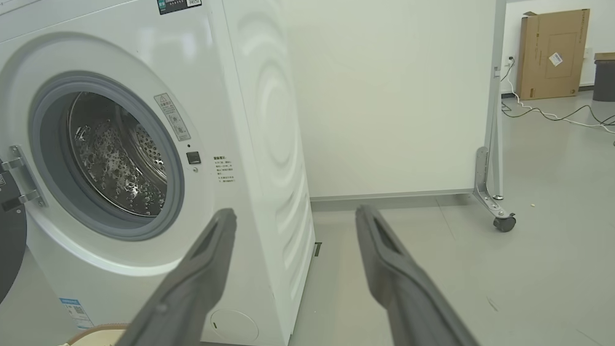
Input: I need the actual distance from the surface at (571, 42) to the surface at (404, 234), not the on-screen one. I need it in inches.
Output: 95.2 in
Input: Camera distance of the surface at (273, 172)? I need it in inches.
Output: 24.9 in
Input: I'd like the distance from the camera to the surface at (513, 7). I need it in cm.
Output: 248.6 cm
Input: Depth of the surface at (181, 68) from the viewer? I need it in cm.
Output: 45.1 cm
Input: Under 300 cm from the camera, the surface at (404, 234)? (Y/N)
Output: Y
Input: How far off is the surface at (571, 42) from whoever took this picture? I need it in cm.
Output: 229.6 cm
